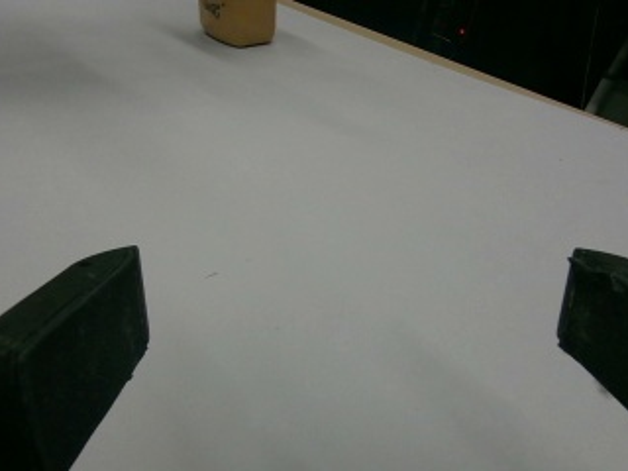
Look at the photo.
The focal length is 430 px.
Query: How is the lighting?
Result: The lighting is rather dim, with soft shadows on the white surface.
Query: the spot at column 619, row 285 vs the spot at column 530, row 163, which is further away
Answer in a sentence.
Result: My answer is the spot at column 530, row 163.
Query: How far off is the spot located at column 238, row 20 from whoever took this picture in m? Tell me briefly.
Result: Maybe 0.421 m.
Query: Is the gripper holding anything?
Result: No, the gripper is open and there is nothing between its fingers.
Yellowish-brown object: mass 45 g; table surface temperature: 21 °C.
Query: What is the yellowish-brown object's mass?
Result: The yellowish-brown object's mass is 45 g.
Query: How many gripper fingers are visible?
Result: Two gripper fingers are visible.
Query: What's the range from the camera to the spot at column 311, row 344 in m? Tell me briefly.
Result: Depth: 0.174 m.
